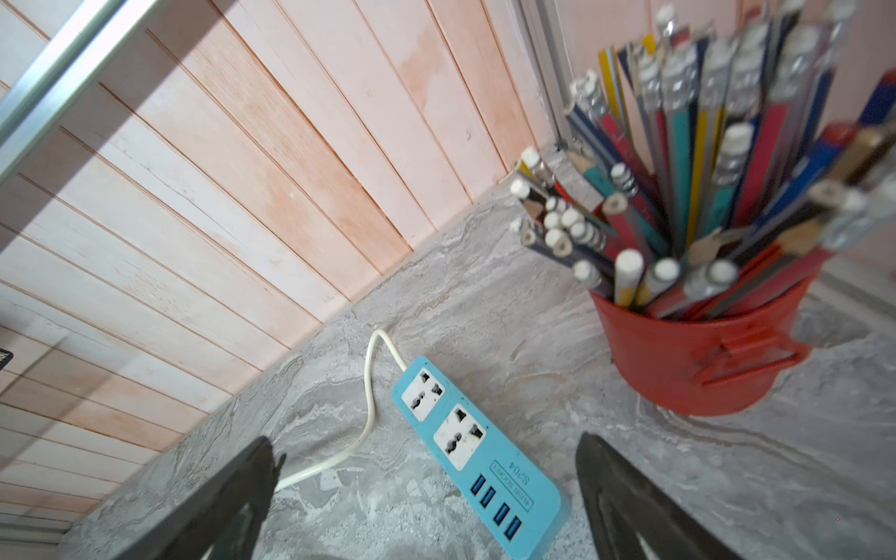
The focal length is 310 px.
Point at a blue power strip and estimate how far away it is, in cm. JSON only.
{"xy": [514, 498], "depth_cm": 21.0}
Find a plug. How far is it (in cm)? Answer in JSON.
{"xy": [458, 436], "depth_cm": 25.2}
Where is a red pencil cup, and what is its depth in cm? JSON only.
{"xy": [701, 368], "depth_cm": 15.8}
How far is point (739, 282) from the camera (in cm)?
10.6
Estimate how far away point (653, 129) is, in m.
0.135
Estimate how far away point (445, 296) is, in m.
0.400
